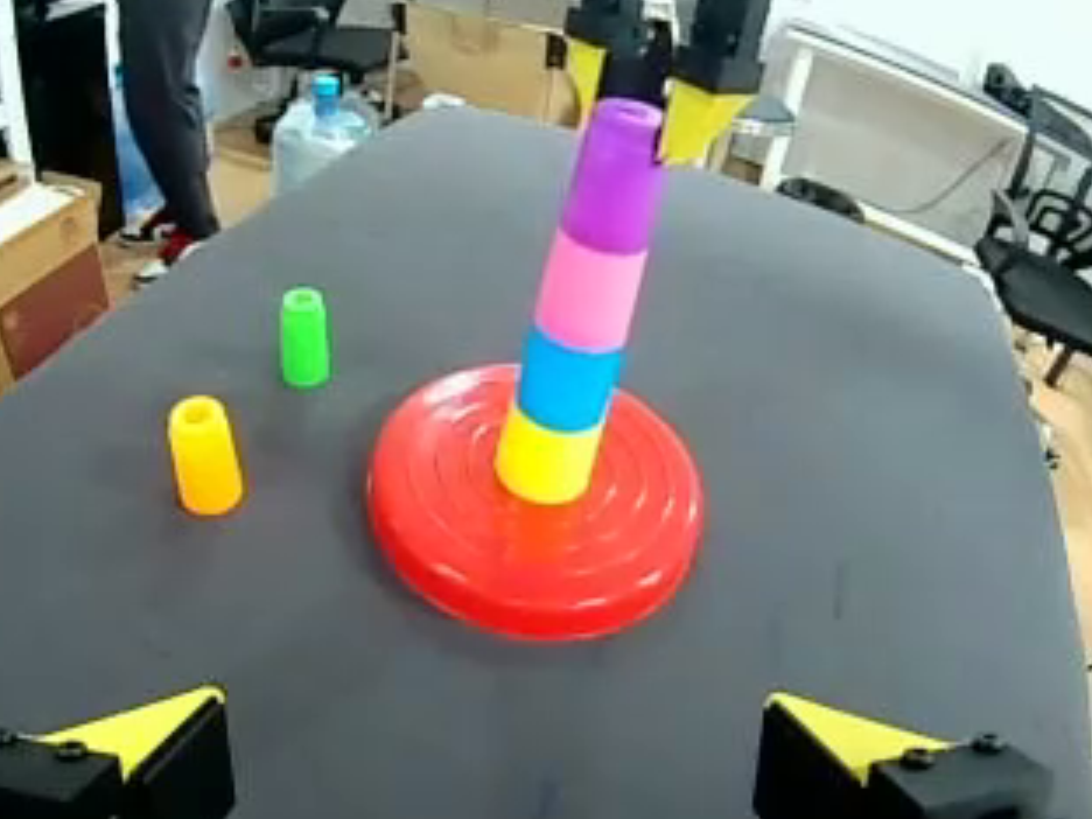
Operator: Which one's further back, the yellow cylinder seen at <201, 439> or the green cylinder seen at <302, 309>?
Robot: green cylinder
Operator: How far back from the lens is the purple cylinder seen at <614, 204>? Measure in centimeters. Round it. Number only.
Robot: 27
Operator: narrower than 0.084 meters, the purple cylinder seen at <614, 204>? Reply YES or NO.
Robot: YES.
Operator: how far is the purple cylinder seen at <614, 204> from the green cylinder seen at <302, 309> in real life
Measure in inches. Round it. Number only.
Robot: 9
